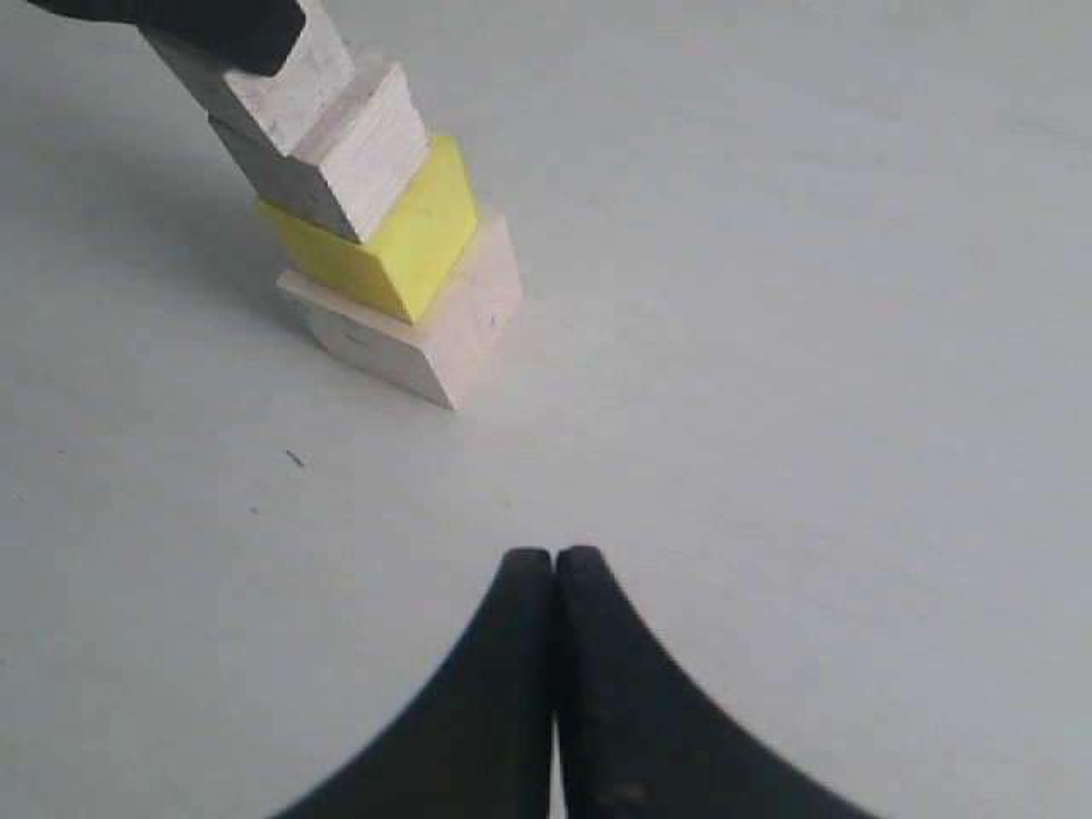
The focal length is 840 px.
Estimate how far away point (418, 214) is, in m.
0.34
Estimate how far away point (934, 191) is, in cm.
46.4
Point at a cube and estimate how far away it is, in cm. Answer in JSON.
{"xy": [434, 357], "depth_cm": 38.8}
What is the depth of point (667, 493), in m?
0.41
